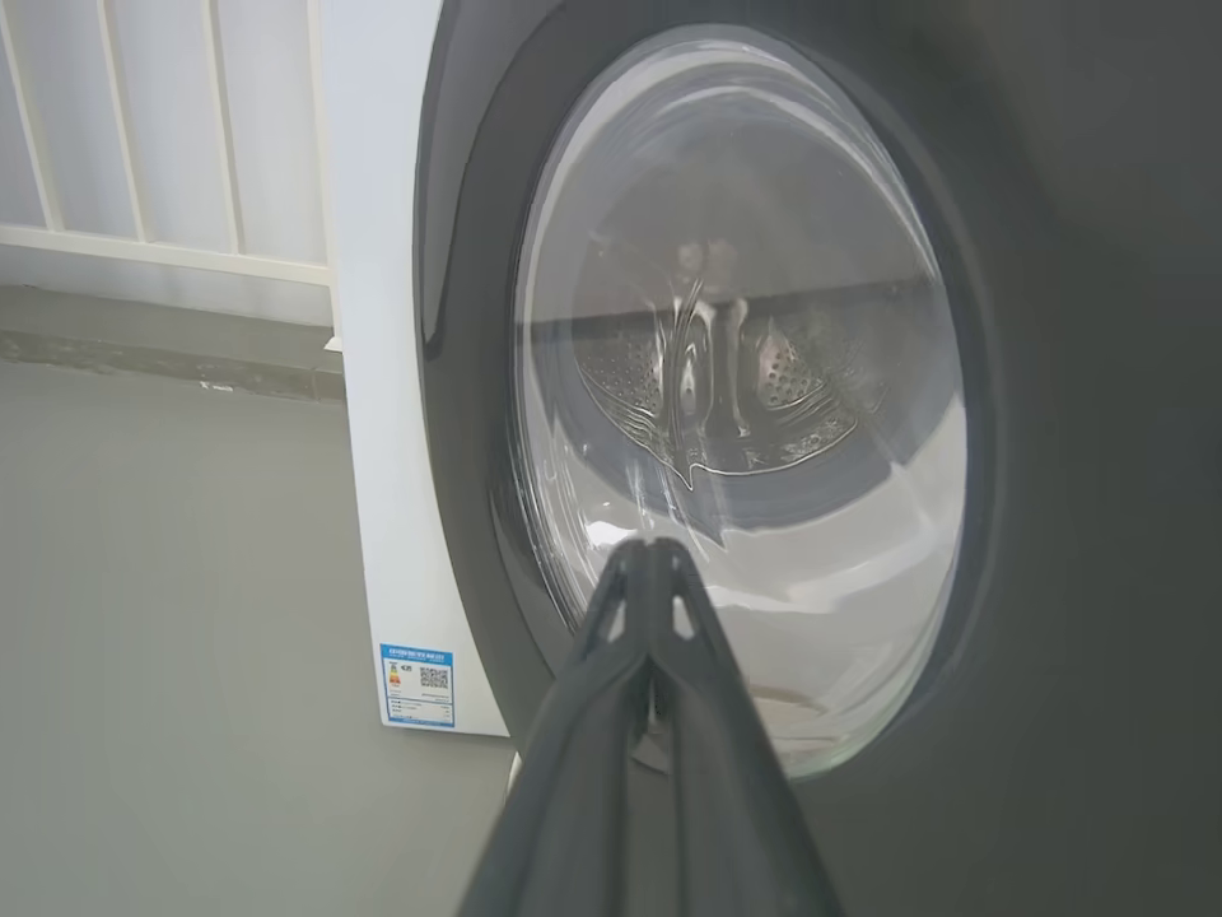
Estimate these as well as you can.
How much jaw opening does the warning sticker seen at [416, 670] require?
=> 6.3cm.
